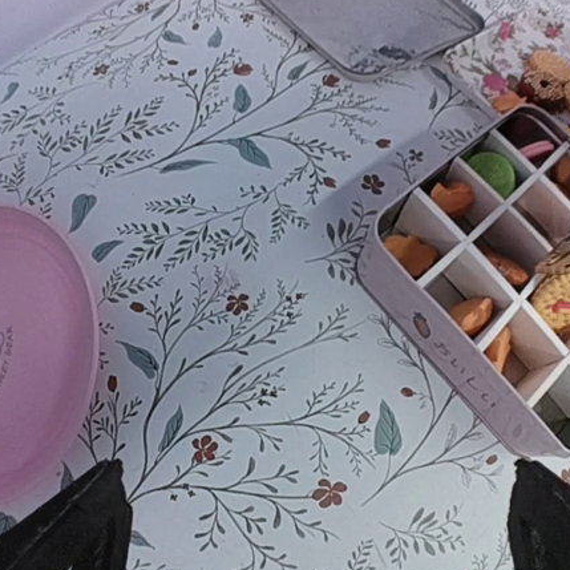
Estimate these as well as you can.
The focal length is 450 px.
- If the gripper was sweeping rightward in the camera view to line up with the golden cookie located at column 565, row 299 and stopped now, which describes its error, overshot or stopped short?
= stopped short
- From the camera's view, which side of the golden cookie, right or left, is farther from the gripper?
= right
